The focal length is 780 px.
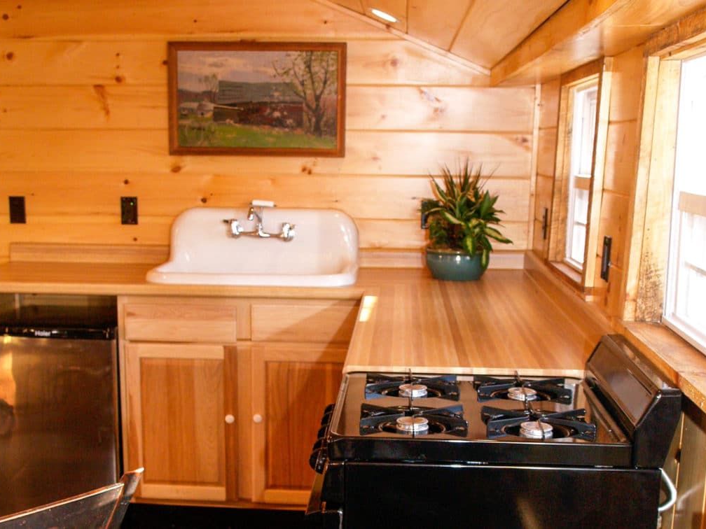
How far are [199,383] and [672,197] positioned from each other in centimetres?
175

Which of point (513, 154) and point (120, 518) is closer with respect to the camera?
point (120, 518)

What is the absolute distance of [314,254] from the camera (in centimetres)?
316

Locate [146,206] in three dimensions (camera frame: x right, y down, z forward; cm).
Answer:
(-86, -24, 324)

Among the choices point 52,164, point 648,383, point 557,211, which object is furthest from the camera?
point 52,164

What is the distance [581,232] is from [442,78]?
897 millimetres

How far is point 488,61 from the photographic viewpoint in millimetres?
2907

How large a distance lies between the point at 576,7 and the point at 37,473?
2436 millimetres

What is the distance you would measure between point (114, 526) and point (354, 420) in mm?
498

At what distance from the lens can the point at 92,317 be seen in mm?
2983

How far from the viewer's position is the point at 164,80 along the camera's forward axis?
316cm

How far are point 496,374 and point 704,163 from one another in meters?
0.64

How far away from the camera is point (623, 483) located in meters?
1.38

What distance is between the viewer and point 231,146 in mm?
3172

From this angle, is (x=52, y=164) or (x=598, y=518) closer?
(x=598, y=518)

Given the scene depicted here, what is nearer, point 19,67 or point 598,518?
point 598,518

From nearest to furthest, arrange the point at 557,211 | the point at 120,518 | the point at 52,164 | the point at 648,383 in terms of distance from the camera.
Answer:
the point at 120,518
the point at 648,383
the point at 557,211
the point at 52,164

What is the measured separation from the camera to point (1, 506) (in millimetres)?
2908

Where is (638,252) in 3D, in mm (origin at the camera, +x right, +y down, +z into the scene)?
(635, -26, 1747)

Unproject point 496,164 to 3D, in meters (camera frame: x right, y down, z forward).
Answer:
(0.58, -0.41, 3.17)

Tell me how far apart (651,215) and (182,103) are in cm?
205

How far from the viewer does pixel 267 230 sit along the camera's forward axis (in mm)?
3169

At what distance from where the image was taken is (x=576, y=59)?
82.0 inches
